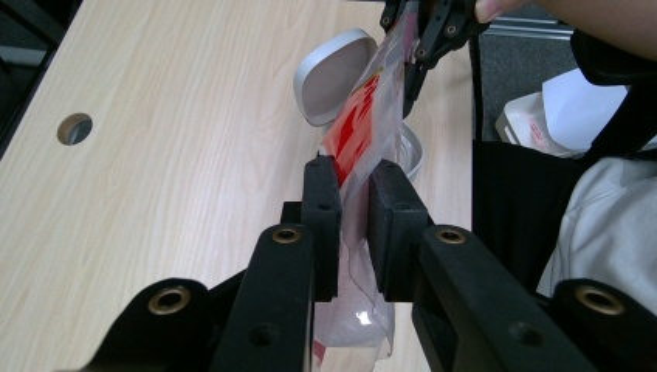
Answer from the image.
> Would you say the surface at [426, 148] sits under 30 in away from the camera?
yes
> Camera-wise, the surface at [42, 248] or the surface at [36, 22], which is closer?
the surface at [42, 248]
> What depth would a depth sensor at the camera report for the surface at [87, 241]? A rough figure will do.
15 in
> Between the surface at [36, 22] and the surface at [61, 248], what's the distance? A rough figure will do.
57 in
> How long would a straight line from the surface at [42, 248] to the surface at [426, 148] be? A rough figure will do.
18 in
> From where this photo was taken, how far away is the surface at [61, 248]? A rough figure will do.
15 in
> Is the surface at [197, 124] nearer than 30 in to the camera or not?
yes
